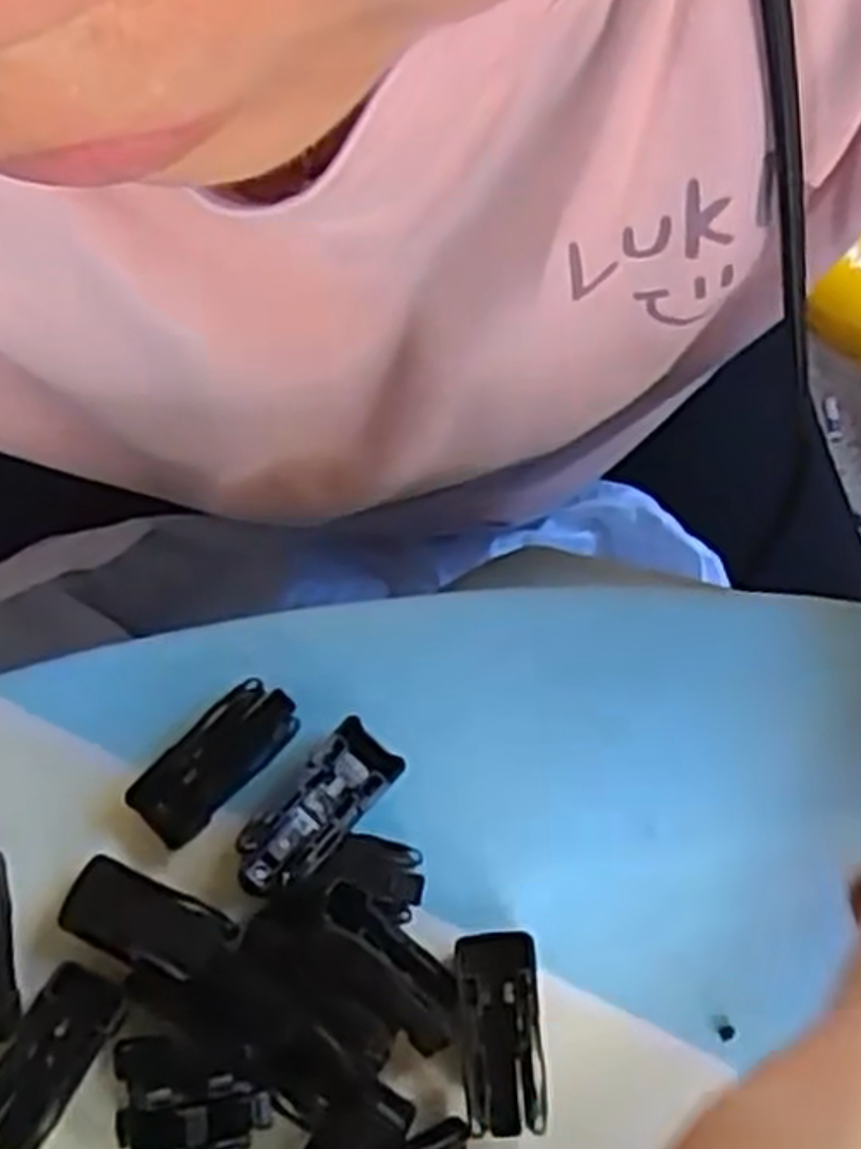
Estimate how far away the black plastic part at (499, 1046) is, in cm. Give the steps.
Edge pixels: (492, 932), (509, 1138)
Actual size ≈ 5.2 cm
Size in pixels = √((509 - 492)² + (1138 - 932)²) = 207 px
Focal length ≈ 1170 px
Depth = focal length × actual size / size in pixels = 1170 × 5.2 / 207 = 29.4 cm
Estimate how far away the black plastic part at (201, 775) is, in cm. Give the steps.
Edge pixels: (148, 826), (282, 691)
Actual size ≈ 5.1 cm
Size in pixels = √((282 - 148)² + (826 - 691)²) = 190 px
Depth = focal length × actual size / size in pixels = 1170 × 5.1 / 190 = 31.4 cm
